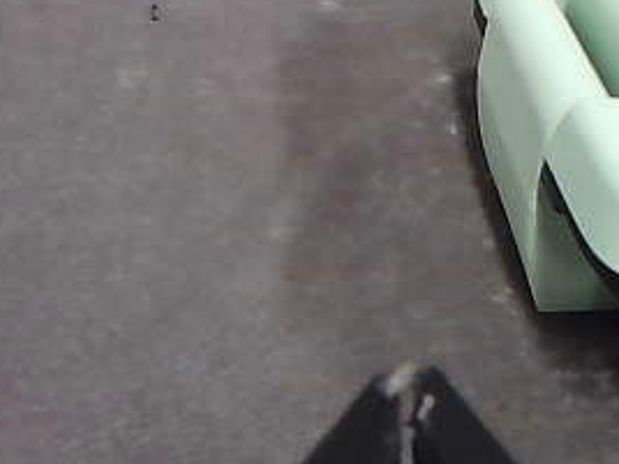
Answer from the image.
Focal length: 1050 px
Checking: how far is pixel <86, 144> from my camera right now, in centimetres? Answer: It's about 36.3 centimetres away.
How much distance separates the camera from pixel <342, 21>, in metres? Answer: That's 0.447 metres.
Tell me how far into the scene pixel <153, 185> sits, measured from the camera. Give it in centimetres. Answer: About 34.6 centimetres.
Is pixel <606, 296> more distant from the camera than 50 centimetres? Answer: No
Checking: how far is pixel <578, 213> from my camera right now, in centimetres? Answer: I'd say 24.0 centimetres.
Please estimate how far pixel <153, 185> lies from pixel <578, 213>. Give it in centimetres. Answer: It comes to 15.5 centimetres.
